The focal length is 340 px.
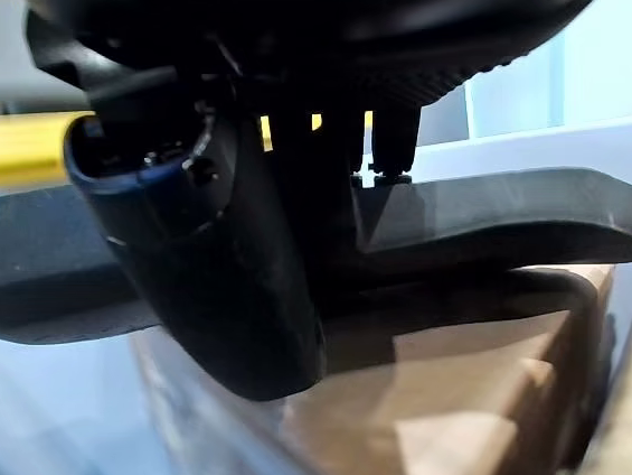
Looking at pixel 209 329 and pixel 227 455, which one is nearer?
pixel 209 329

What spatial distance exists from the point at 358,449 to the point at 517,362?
0.045 metres

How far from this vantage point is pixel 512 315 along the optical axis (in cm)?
9.8

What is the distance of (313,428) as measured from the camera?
0.254ft

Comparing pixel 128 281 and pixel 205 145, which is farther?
pixel 128 281

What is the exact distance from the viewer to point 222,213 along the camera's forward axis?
2.14 inches

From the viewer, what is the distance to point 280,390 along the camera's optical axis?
78 millimetres

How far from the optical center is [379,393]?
0.082 metres

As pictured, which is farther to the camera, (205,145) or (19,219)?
(19,219)

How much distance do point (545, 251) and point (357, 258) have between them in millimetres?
58

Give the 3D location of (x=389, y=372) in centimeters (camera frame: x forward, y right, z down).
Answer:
(8.6, 1.9, 3.4)

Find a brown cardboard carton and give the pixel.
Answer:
(461, 404)

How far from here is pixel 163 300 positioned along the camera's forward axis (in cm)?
6.2

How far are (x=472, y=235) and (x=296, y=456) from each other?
0.226ft

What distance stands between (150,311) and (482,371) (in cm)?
8.6

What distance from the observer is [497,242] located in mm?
94

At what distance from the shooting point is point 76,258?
82 mm

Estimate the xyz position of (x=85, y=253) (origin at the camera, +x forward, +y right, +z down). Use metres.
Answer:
(0.081, -0.056, 0.004)
